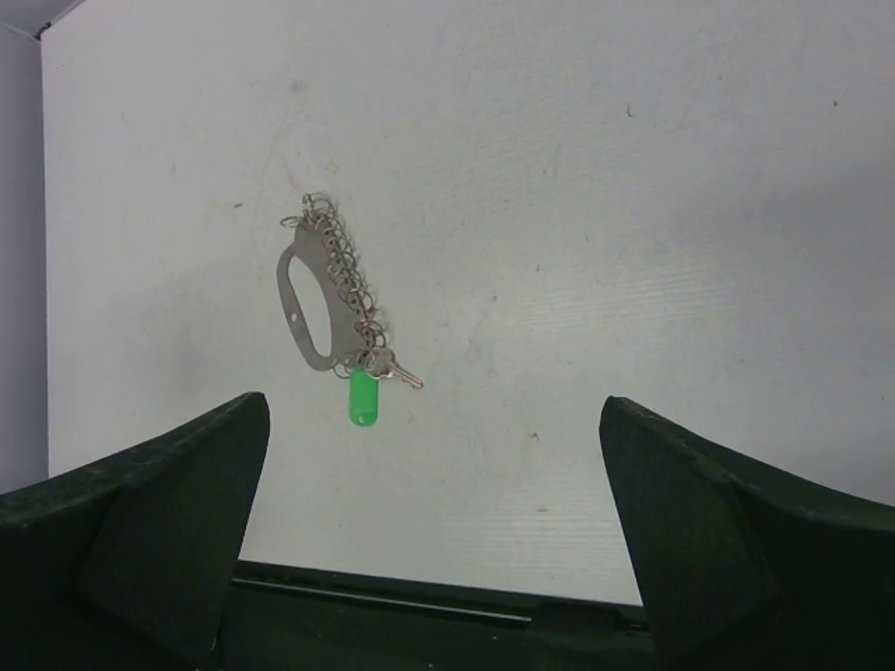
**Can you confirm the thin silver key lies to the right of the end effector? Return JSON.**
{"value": false}

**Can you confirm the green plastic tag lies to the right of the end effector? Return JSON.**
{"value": false}

